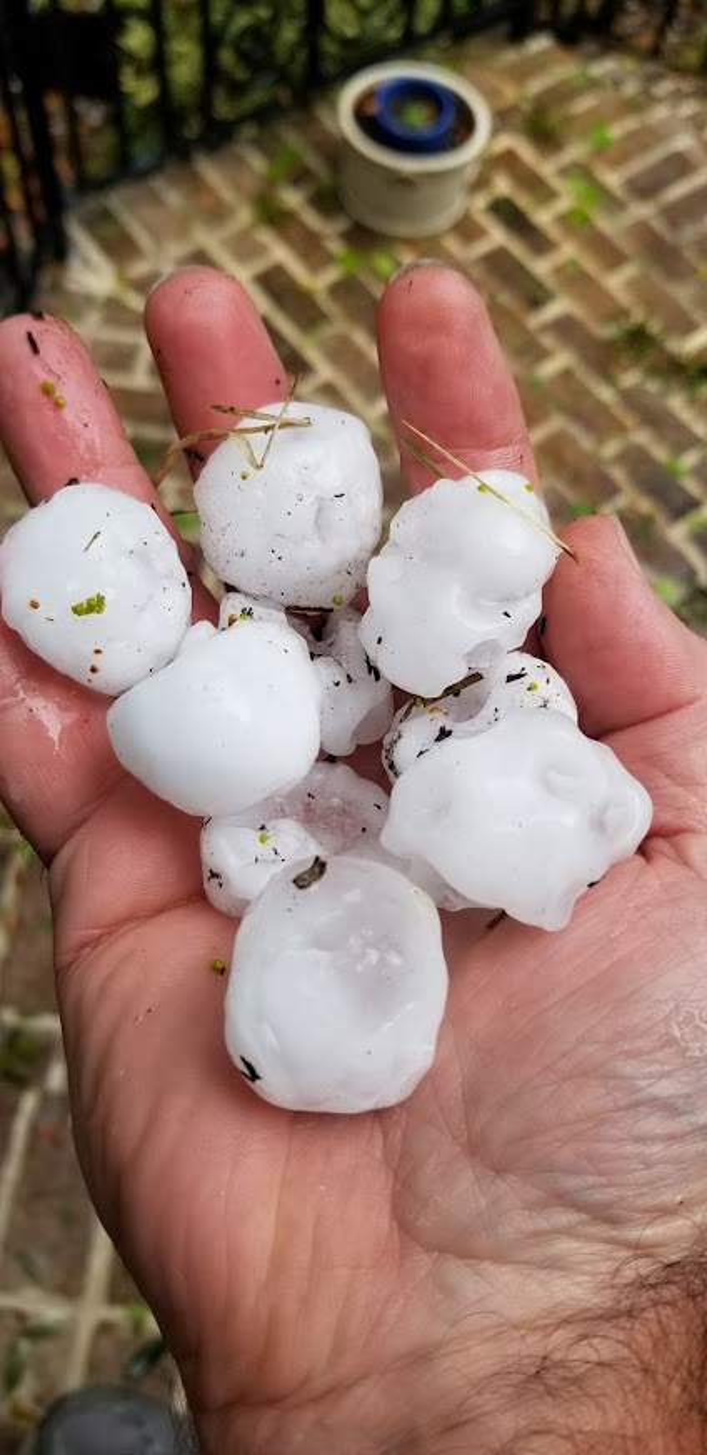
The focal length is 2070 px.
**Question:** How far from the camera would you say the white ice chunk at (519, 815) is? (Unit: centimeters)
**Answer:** 26.5cm

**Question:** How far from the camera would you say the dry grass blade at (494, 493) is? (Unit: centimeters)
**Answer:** 27.7cm

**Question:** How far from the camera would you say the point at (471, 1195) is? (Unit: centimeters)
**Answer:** 25.8cm

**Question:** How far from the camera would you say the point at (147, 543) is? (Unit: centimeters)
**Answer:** 28.6cm

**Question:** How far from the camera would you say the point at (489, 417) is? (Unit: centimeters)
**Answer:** 30.2cm

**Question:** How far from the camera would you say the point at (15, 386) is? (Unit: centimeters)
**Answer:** 30.4cm

